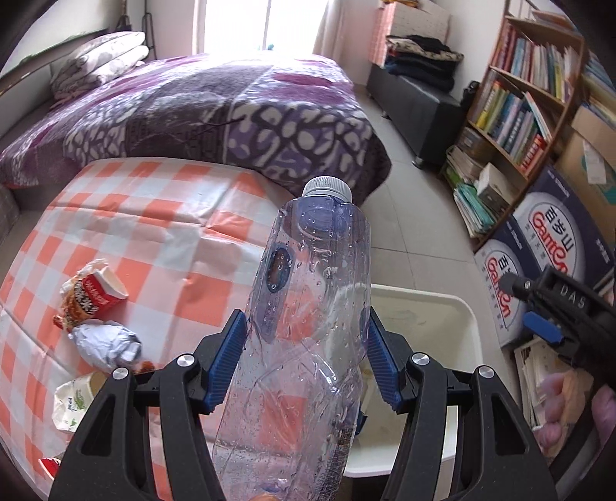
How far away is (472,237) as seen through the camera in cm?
72.6

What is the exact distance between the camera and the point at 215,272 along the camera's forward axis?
0.861 feet

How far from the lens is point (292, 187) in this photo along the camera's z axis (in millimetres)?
471

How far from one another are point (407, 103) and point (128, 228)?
139.8 cm

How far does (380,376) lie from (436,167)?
1301 mm

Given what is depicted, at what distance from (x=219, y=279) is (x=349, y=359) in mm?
202

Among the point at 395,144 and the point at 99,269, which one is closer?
the point at 99,269

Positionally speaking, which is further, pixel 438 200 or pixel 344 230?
pixel 438 200

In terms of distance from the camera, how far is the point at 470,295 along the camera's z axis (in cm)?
62.6

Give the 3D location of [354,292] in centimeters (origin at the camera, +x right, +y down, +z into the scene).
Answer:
(2.4, 1.8, 10.9)

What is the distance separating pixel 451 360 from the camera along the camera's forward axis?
0.29 m

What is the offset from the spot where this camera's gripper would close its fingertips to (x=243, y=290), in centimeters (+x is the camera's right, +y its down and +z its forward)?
(-6.6, 0.4, 12.7)

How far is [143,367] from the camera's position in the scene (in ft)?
0.56

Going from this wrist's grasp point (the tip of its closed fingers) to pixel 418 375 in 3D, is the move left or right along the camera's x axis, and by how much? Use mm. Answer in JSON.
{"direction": "right", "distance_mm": 39}

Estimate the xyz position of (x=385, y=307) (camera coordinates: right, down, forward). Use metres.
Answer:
(0.113, 0.071, 0.305)

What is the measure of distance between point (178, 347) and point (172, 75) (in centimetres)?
96.3

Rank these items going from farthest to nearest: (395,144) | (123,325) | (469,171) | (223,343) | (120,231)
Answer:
1. (395,144)
2. (469,171)
3. (120,231)
4. (123,325)
5. (223,343)

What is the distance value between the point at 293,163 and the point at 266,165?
0.169 ft

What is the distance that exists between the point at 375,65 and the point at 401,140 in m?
1.02

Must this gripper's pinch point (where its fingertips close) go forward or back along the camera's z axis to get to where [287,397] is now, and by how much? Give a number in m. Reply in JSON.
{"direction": "back", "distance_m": 0.045}

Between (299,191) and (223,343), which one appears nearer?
(223,343)

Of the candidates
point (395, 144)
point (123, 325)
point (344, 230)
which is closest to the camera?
point (344, 230)

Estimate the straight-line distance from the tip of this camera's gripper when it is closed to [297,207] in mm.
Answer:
63

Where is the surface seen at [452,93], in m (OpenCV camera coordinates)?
(1.034, -1.120, 1.115)

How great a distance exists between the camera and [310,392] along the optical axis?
0.09 m

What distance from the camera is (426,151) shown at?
94.9 cm

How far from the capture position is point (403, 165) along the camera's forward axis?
1041mm
